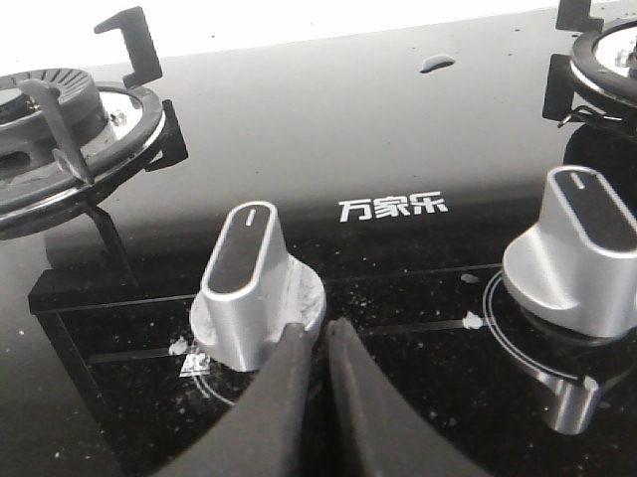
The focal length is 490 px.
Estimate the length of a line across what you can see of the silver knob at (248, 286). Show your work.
Actual span ≈ 3.8 cm
Endpoints: (190, 322), (295, 258)
Span in the image = √((295 - 190)² + (322 - 258)²) = 123 px
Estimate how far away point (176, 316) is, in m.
0.185
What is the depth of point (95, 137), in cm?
30.7
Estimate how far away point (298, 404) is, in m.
0.078
